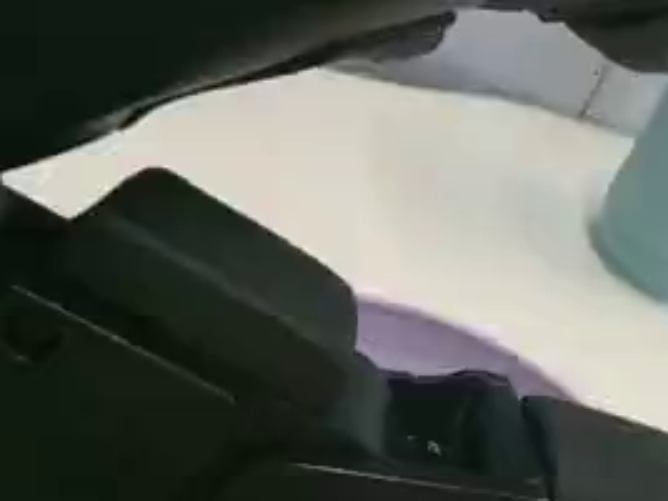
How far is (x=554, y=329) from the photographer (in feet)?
1.425

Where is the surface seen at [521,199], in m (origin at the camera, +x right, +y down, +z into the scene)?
(0.099, -0.027, 0.513)

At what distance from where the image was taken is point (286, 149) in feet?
1.535

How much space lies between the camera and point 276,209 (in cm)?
43.0

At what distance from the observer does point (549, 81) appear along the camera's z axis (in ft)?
1.941

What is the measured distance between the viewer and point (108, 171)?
41.0cm

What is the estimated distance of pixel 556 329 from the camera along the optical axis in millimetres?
435

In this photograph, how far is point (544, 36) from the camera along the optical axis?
56.6 centimetres

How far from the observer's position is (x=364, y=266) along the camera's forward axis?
42.0 centimetres

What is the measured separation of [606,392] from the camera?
41.3 centimetres
